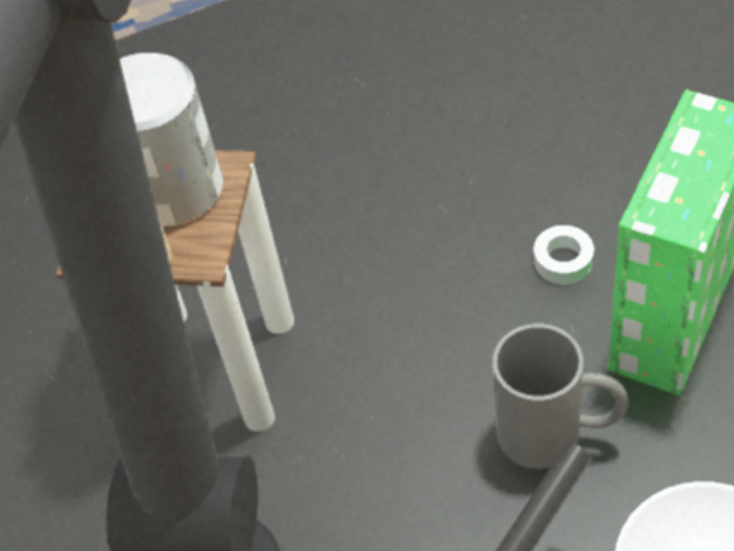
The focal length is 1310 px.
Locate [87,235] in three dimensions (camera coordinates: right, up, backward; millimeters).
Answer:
(-149, 21, -716)

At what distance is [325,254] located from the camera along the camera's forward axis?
121.9 centimetres

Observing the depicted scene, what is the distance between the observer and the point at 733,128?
0.997 meters

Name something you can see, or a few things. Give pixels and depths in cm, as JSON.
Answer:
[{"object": "mug", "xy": [544, 372], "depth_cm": 106.7}]

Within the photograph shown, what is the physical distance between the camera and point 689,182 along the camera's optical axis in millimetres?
969

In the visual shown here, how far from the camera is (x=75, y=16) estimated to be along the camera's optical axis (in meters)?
0.617

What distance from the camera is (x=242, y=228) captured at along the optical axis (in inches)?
41.54

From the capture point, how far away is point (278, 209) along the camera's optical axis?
1.257m

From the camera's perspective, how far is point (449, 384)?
1121 mm

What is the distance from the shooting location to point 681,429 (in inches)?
42.15
